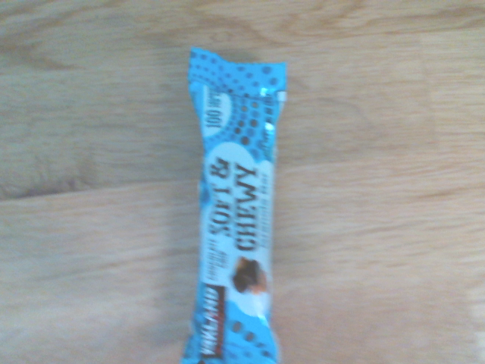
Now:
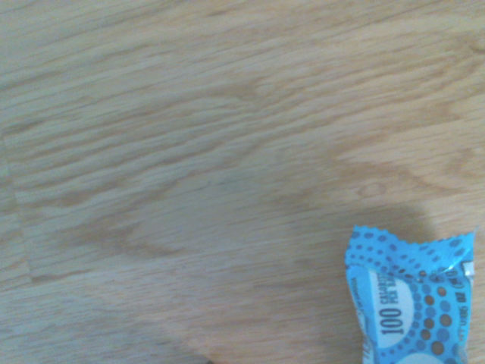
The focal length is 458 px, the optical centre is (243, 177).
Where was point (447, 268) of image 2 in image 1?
[263, 92]
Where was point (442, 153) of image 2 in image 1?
[277, 14]
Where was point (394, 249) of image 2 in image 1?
[222, 69]
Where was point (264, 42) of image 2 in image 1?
out of view
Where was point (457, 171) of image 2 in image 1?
[286, 29]
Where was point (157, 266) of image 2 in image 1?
[52, 77]
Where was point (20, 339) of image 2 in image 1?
out of view
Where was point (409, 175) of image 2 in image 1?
[251, 28]
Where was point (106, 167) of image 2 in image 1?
out of view
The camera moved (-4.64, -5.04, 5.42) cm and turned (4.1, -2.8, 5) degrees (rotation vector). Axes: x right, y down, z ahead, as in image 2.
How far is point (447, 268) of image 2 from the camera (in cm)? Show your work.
Same point in image 1: (263, 92)
Lens distortion: small
With the camera's turn undone = (263, 92) rotated by (-4.1, 2.8, -5) degrees = (279, 123)
Parallax in x = 279 - 447 = -168 px
Pixels from centre = 279 - 243 = 36 px
Depth = (focal length * move right - pixels from centre * move ahead) / parallax = (458 * (-4.64) - 36 * 5.42) / (-168) = (-2125.12 - 195.12) / (-168) = -2320.24 / (-168) = 13.8 cm
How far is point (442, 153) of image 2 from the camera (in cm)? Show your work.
Same point in image 1: (277, 14)
Lens distortion: small
With the camera's turn undone = (277, 14) rotated by (-4.1, 2.8, -5) degrees = (286, 46)
Parallax in x = 286 - 442 = -156 px
Pixels from centre = 286 - 243 = 43 px
Depth = (focal length * move right - pixels from centre * move ahead) / parallax = (458 * (-4.64) - 43 * 5.42) / (-156) = (-2125.12 - 233.06) / (-156) = -2358.18 / (-156) = 15.1 cm
